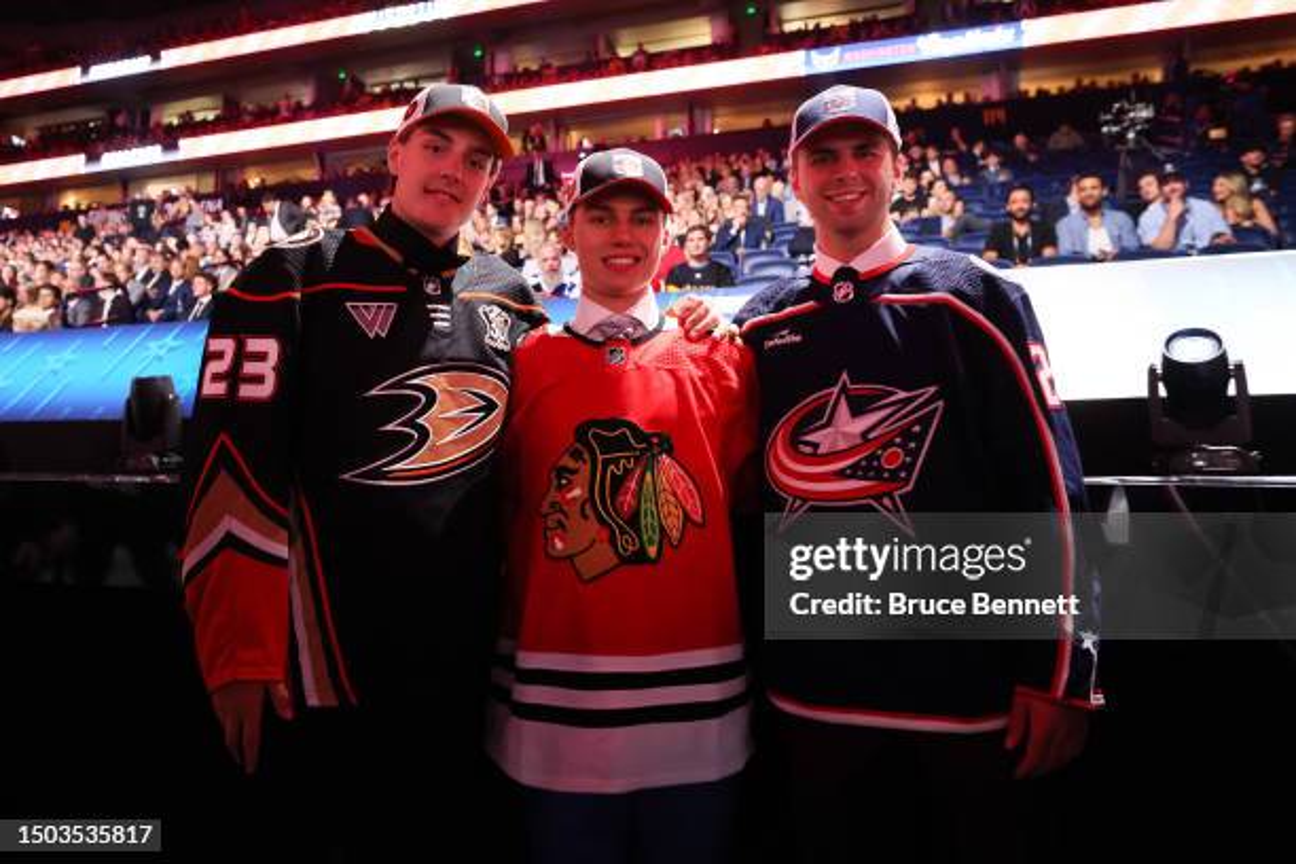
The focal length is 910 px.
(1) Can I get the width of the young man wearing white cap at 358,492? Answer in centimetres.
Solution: Roughly 50.5 centimetres.
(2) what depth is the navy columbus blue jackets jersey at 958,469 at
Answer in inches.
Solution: 59.0 inches or so.
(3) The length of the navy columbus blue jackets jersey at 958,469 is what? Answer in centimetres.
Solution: Somewhere around 78.2 centimetres.
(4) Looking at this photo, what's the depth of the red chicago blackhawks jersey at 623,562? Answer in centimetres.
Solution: Estimated at 148.5 centimetres.
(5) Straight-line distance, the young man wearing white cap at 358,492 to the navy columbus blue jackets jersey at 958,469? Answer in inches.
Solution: It's about 39.0 inches.
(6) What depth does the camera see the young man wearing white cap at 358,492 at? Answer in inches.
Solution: The camera is 59.3 inches from the young man wearing white cap at 358,492.
